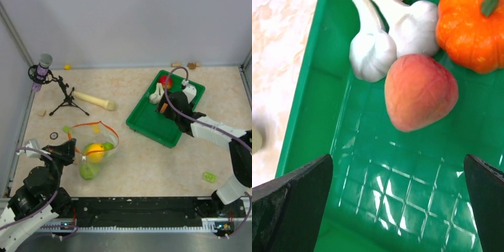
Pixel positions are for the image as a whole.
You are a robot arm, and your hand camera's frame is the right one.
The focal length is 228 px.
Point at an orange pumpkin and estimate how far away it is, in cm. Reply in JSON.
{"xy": [488, 29], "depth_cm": 16.2}
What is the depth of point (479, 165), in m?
0.12
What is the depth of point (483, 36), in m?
0.16
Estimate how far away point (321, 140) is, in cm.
25.7
